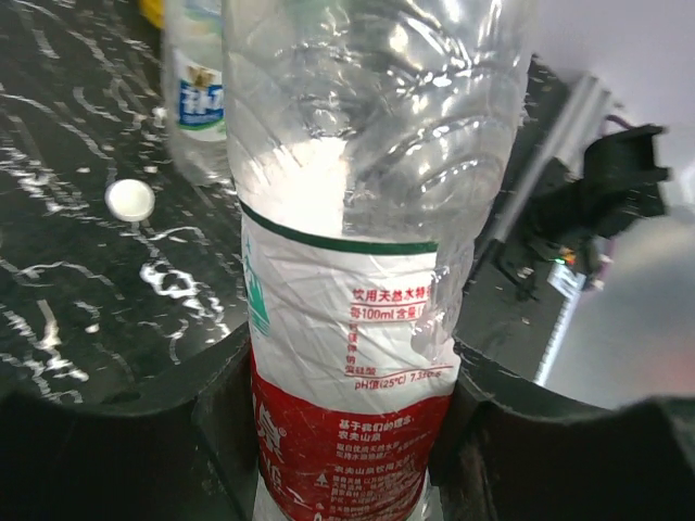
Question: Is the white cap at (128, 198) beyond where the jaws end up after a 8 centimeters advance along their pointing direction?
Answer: Yes

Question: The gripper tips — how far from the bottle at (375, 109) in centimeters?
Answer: 9.3 centimeters

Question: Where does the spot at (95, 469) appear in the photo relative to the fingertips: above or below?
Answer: Below

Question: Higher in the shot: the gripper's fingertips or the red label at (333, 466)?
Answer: The gripper's fingertips

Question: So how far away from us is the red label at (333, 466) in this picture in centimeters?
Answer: 8.7 centimeters

